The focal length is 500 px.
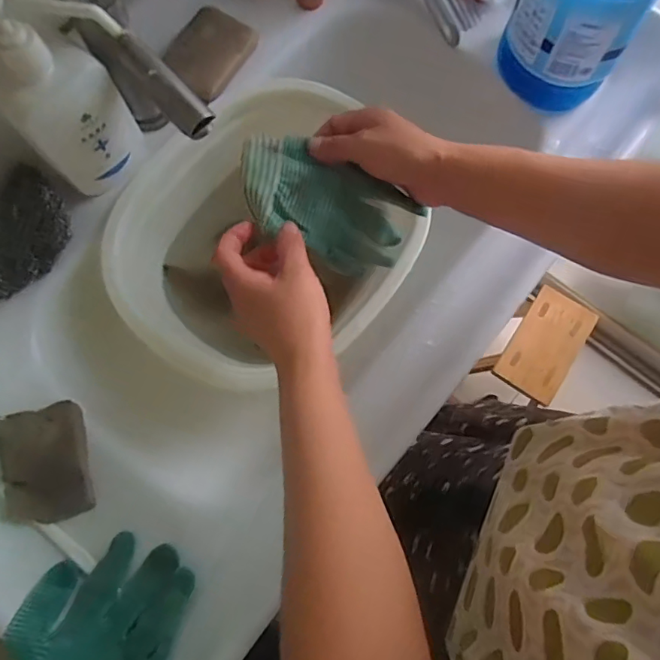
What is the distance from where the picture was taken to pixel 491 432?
71.0 centimetres

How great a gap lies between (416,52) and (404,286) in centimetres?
27.2

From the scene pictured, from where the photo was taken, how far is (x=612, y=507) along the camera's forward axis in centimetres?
23.5

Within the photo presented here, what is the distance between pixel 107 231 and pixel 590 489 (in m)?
0.46

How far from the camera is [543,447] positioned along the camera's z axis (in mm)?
341

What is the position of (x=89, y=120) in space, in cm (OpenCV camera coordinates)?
(-20.0, -17.4, 41.7)

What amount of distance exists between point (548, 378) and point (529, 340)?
9.0 centimetres

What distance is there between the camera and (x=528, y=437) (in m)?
0.37

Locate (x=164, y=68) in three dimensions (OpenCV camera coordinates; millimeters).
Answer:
(-132, -208, 397)

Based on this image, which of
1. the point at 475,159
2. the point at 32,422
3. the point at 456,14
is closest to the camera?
the point at 475,159

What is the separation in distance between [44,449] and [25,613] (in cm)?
12.2

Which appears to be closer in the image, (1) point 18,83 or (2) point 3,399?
(1) point 18,83

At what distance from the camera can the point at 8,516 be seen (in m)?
0.42

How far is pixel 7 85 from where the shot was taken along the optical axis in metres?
0.37

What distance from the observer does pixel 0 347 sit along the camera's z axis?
45.5 cm

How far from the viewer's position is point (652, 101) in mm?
489

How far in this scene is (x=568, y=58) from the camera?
0.44 metres

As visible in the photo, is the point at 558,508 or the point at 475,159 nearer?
the point at 558,508

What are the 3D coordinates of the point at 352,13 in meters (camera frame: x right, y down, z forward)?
(0.026, -0.349, 0.544)

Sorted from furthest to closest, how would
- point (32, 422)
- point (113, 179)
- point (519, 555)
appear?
1. point (113, 179)
2. point (32, 422)
3. point (519, 555)

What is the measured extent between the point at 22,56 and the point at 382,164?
27.0 centimetres

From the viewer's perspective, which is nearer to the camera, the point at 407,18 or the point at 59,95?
the point at 59,95

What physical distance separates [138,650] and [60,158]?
1.309 feet
